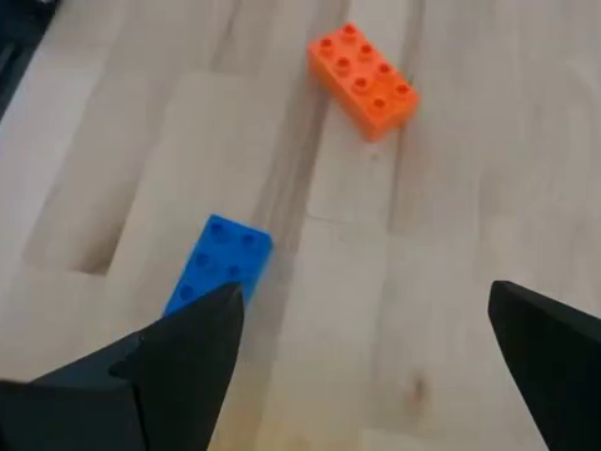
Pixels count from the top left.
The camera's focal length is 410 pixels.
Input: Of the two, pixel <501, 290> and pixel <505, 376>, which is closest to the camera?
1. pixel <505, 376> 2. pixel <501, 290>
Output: 2
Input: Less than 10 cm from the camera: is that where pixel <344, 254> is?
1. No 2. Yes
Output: 1
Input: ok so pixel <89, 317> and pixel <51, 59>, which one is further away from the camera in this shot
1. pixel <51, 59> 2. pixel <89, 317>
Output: 1
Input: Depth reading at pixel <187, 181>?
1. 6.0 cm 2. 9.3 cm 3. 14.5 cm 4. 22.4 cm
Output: 4
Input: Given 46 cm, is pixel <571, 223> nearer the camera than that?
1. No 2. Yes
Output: 2
